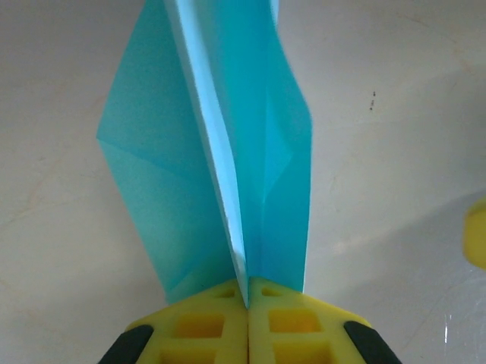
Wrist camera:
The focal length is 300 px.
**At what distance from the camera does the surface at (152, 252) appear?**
about 10.4 cm

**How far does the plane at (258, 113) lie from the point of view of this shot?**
about 10.1 cm

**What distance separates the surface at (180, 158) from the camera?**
about 10.0 cm

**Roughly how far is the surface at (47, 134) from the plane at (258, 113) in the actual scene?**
about 6.8 cm

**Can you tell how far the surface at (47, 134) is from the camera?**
about 9.4 cm

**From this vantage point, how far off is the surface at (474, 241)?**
about 7.4 cm

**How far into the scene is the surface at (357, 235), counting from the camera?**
about 11.6 cm

